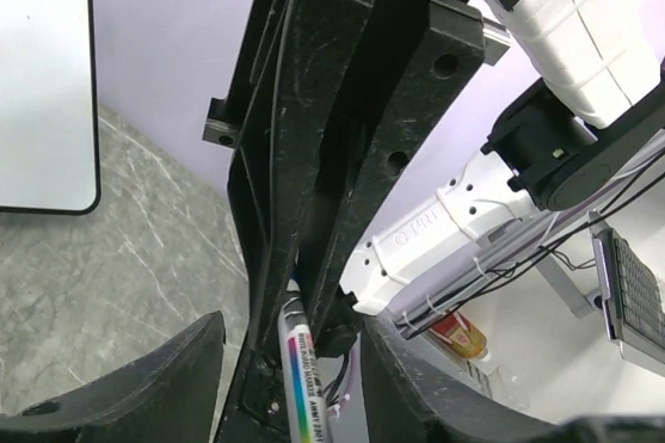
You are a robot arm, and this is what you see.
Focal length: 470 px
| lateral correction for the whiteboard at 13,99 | left |
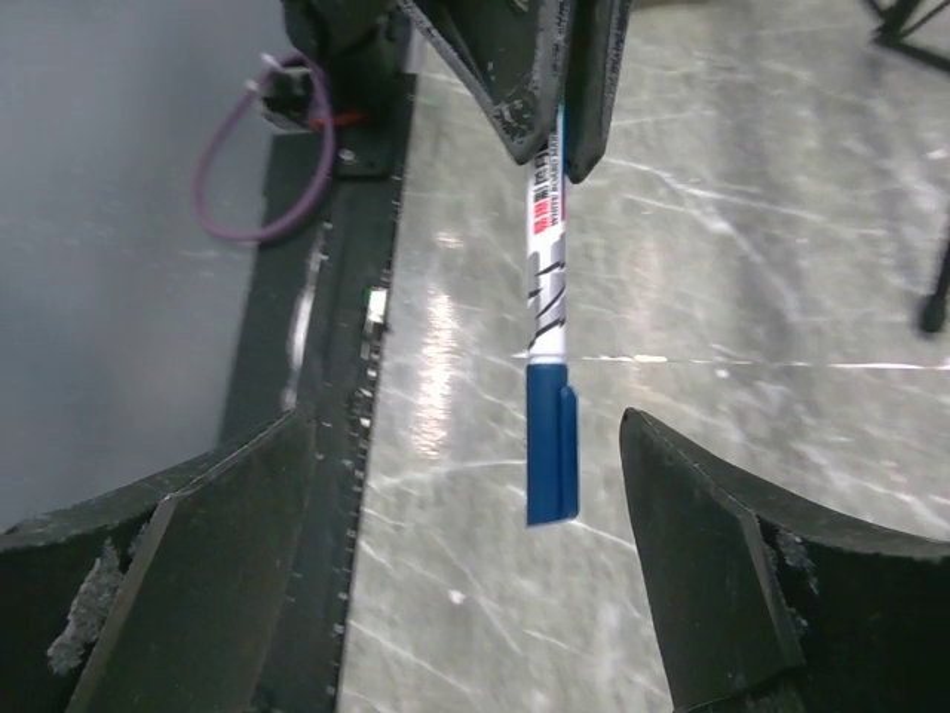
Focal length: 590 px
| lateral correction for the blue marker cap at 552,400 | right |
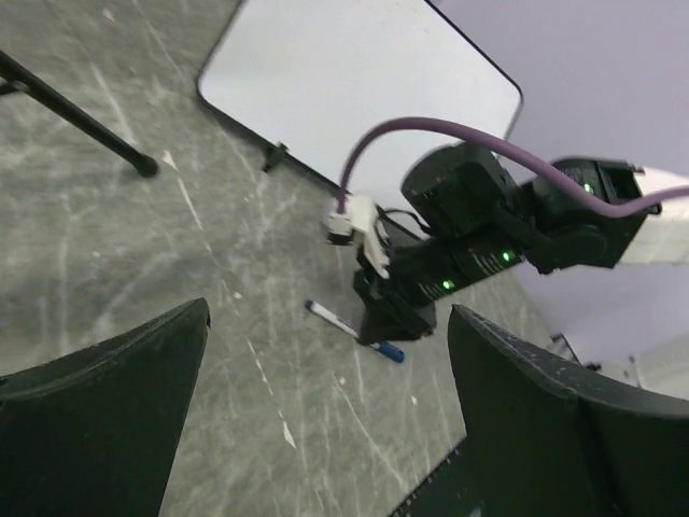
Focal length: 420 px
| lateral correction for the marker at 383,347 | right |
